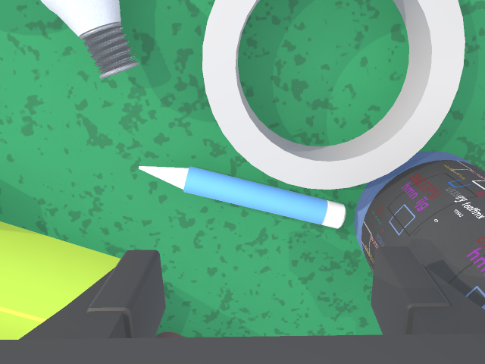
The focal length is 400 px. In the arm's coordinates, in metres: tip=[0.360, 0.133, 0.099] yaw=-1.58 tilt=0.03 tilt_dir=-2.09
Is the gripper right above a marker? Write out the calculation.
Marker: at (251, 195)
Spot straight below the gripper: (262, 187)
Gap right in the image ≈ -0.005 m
Gap up in the image ≈ -0.002 m
Image right, in the arm's axes = (cos(yaw), sin(yaw)) = (cos(-1.58), sin(-1.58)) = (-0.009, -1.000)
Image up, in the arm's axes = (-sin(yaw), cos(yaw)) = (1.000, -0.009)
Move = gap right × image right + gap up × image up = -0.005 × (-0.009, -1.000) + (-0.002) × (1.000, -0.009) = (-0.002, 0.005) m
Target = tip + move = (0.360, 0.133) + (-0.002, 0.005) = (0.358, 0.138) m
Distance to move = √((-0.002)² + 0.005²) = 0.005 m
Lined up (within 0.02 m)? 0.005 < 0.02, so yes
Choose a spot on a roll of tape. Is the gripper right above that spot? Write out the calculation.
Roll of tape: at (366, 150)
Spot straight below the gripper: (262, 187)
Gap right in the image ≈ 0.045 m
Gap up in the image ≈ 0.020 m
Image right, in the arm's axes = (cos(yaw), sin(yaw)) = (cos(-1.58), sin(-1.58)) = (-0.009, -1.000)
Image up, in the arm's axes = (-sin(yaw), cos(yaw)) = (1.000, -0.009)
Move = gap right × image right + gap up × image up = 0.045 × (-0.009, -1.000) + 0.020 × (1.000, -0.009) = (0.020, -0.045) m
Target = tip + move = (0.360, 0.133) + (0.020, -0.045) = (0.380, 0.088) m
Distance to move = √(0.020² + (-0.045)²) = 0.049 m
Lined up (within 0.02 m)? 0.049 ≥ 0.02, so no
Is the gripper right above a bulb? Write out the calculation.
Bulb: at (97, 31)
Spot straight below the gripper: (262, 187)
Gap right in the image ≈ -0.060 m
Gap up in the image ≈ 0.069 m
Image right, in the arm's axes = (cos(yaw), sin(yaw)) = (cos(-1.58), sin(-1.58)) = (-0.009, -1.000)
Image up, in the arm's axes = (-sin(yaw), cos(yaw)) = (1.000, -0.009)
Move = gap right × image right + gap up × image up = -0.060 × (-0.009, -1.000) + 0.069 × (1.000, -0.009) = (0.070, 0.059) m
Target = tip + move = (0.360, 0.133) + (0.070, 0.059) = (0.430, 0.192) m
Distance to move = √(0.070² + 0.059²) = 0.092 m
Lined up (within 0.02 m)? 0.092 ≥ 0.02, so no
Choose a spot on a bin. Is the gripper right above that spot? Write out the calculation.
Bin: at (8, 280)
Spot straight below the gripper: (262, 187)
Gap right in the image ≈ -0.107 m
Gap up in the image ≈ -0.027 m
Image right, in the arm's axes = (cos(yaw), sin(yaw)) = (cos(-1.58), sin(-1.58)) = (-0.009, -1.000)
Image up, in the arm's axes = (-sin(yaw), cos(yaw)) = (1.000, -0.009)
Move = gap right × image right + gap up × image up = -0.107 × (-0.009, -1.000) + (-0.027) × (1.000, -0.009) = (-0.026, 0.107) m
Target = tip + move = (0.360, 0.133) + (-0.026, 0.107) = (0.334, 0.240) m
Distance to move = √((-0.026)² + 0.107²) = 0.110 m
Lined up (within 0.02 m)? 0.110 ≥ 0.02, so no
